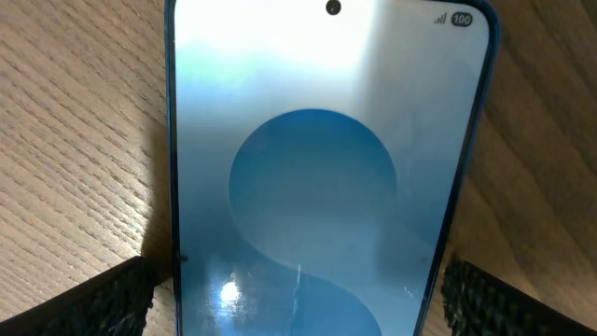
Projected onto the approach axis, the distance from the fingertips to the phone at <326, 90> comes to 0.9 cm.
For the fingers to line up with the phone at <326, 90>, the hand should shift 0.8 cm to the right.
